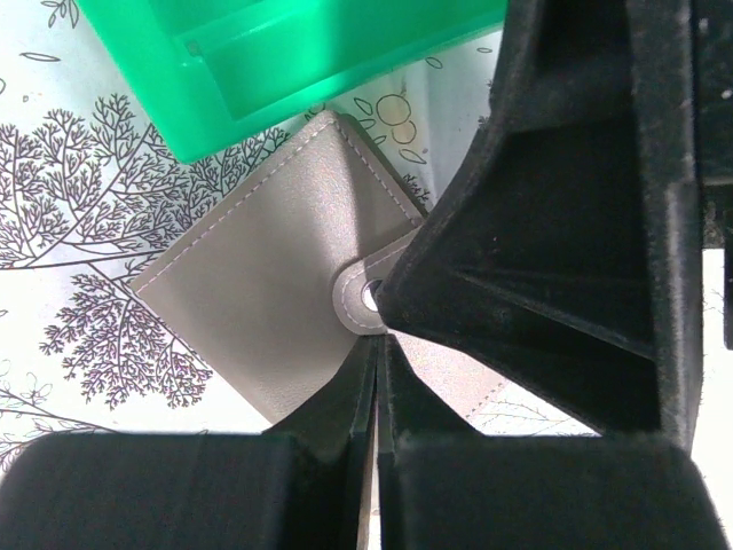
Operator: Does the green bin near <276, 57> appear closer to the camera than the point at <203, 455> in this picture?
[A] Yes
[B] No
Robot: [B] No
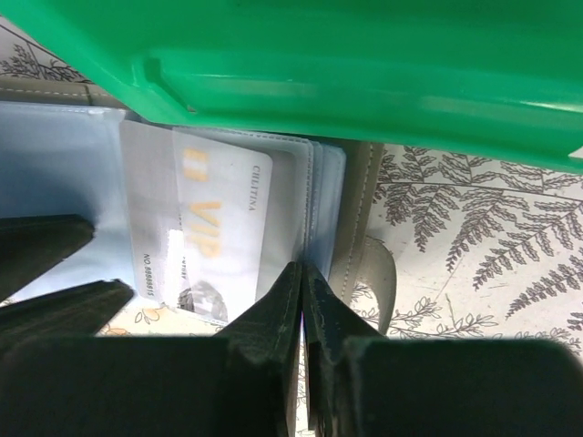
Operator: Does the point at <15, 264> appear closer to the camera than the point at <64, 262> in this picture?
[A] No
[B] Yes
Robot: [B] Yes
